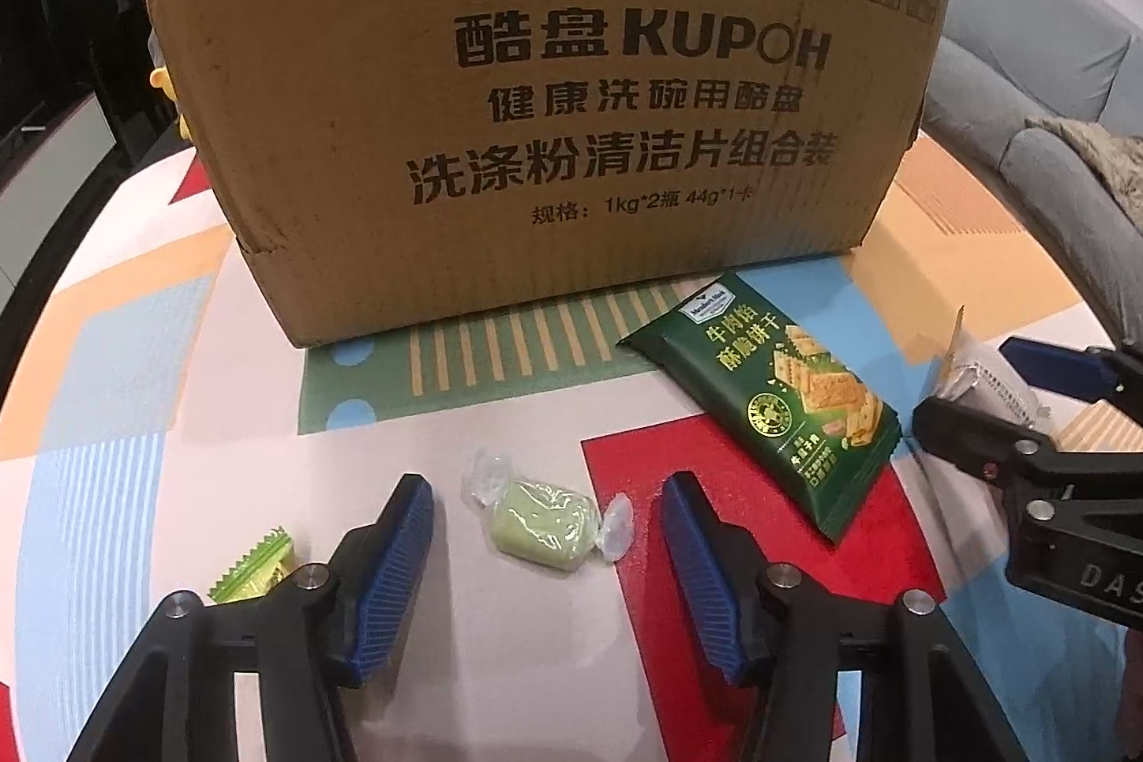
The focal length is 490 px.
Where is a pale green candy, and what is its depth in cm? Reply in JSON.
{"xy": [541, 522], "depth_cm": 11.3}
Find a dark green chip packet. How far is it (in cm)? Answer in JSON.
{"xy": [759, 376], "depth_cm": 13.3}
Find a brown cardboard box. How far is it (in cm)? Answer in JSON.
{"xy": [470, 66], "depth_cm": 9.1}
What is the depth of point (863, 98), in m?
0.114
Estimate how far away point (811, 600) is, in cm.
6.5
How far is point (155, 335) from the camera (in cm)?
16.4
